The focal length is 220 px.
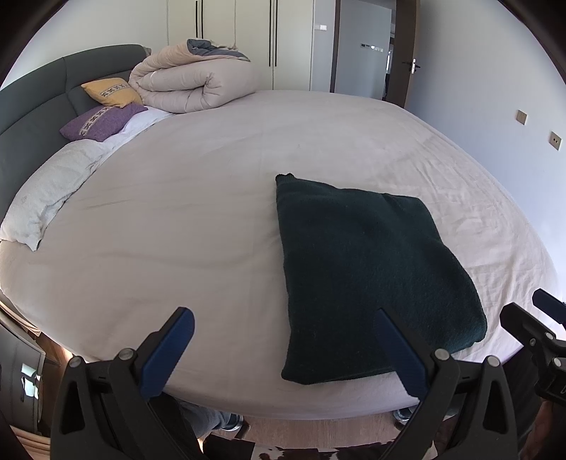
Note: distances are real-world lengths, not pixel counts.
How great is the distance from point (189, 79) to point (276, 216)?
37.69 inches

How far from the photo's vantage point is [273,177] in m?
0.409

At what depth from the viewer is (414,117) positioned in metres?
0.894

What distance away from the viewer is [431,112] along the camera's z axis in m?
1.368

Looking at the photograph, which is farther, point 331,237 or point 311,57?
point 311,57

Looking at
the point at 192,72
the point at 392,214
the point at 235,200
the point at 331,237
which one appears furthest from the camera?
the point at 192,72

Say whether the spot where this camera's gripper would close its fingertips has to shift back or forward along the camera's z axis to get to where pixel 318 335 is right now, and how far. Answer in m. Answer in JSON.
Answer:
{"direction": "forward", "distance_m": 0.044}

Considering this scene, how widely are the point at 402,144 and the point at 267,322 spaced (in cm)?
66.9

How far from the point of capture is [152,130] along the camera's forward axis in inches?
28.33

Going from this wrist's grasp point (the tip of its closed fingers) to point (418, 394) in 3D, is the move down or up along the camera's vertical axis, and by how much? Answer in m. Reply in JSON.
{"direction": "down", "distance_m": 0.021}

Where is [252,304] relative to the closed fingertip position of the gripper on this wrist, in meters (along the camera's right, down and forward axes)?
(-0.033, 0.032, 0.101)

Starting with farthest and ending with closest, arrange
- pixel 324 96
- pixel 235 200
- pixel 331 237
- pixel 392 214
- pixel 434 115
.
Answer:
pixel 434 115 → pixel 324 96 → pixel 235 200 → pixel 392 214 → pixel 331 237

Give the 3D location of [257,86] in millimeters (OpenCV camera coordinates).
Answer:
(-163, -1005, 1114)

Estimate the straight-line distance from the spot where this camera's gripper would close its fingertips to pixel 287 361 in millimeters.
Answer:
73

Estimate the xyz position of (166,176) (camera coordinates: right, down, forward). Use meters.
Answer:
(-0.266, -0.156, 0.429)

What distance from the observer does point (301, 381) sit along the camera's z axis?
155 mm

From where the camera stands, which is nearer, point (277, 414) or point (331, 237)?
point (277, 414)

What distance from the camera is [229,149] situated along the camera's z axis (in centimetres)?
50.3

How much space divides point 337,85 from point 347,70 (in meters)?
0.415

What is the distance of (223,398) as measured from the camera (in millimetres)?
166

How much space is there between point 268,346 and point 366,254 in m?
0.147

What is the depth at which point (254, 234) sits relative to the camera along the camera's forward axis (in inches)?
11.98

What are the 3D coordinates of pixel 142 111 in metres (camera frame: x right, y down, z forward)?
(-0.711, -0.669, 0.774)

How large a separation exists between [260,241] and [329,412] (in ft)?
0.746

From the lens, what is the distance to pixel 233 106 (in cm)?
85.2

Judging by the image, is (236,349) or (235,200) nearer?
(236,349)

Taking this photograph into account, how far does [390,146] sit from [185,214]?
582 millimetres
